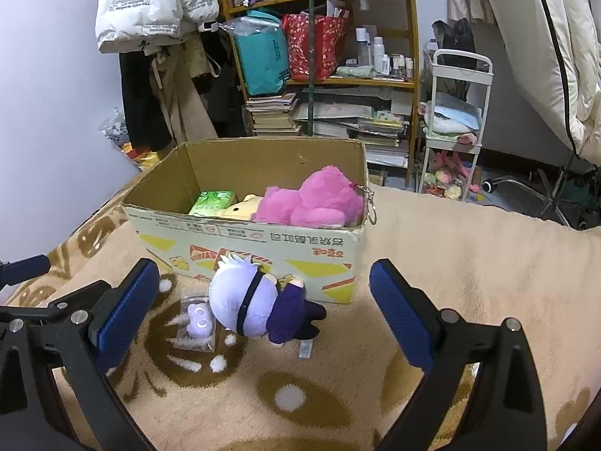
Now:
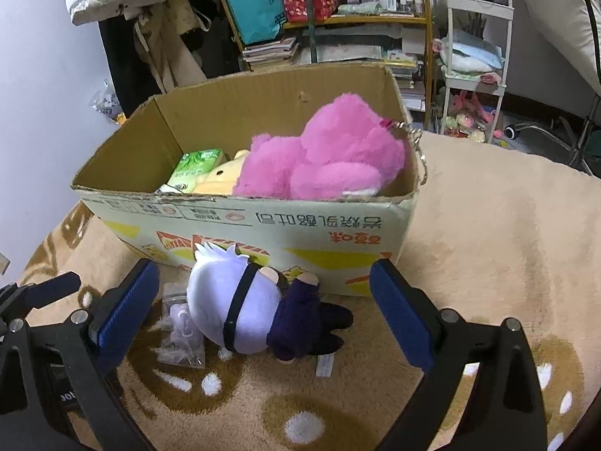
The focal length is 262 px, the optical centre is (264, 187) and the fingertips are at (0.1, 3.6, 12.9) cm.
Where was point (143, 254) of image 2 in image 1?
[166, 265]
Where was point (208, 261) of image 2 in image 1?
[229, 267]
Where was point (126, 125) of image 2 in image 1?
[163, 162]
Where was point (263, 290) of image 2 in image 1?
[265, 290]
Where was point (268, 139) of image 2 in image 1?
[277, 189]
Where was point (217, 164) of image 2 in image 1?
[231, 203]
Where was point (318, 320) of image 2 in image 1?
[302, 314]
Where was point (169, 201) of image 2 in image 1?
[213, 222]
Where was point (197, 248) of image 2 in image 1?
[221, 259]
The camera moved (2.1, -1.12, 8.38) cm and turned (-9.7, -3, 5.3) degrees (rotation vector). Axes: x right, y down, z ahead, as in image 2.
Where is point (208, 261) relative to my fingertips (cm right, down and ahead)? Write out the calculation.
Same point in image 1: (229, 267)
Lens distortion: small
Without the rotation = (229, 267) rotated by (9.7, 3, -5.3) degrees = (249, 222)
Disparity in x = 249 - 208 = 41 px
Pixels from centre = 249 - 264 = -15 px
Depth = (focal length * move right - pixels from centre * move ahead) / disparity = (262 * 2.1 - (-15) * 8.38) / 41 = (550.2 - (-125.7)) / 41 = 675.9 / 41 = 16.5 cm
Right of the camera: about -3.7 cm
Down from the camera: about 4.9 cm
Offset = (right, down, depth) - fingertips = (-3.7, 4.9, 16.5) - (0.1, 3.6, 12.9) = (-3.8, 1.3, 3.6) cm
Would the fingertips close on that exact spot? no
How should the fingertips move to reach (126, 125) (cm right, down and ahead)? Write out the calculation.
Same point in image 1: (163, 162)
Lens distortion: too large to triangulate
Depth by eye: about 23.2 cm
Right of the camera: about -13.9 cm
Down from the camera: about -6.2 cm
Offset = (right, down, depth) - fingertips = (-13.9, -6.2, 23.2) - (0.1, 3.6, 12.9) = (-14.0, -9.8, 10.3) cm
Would the fingertips close on that exact spot? no
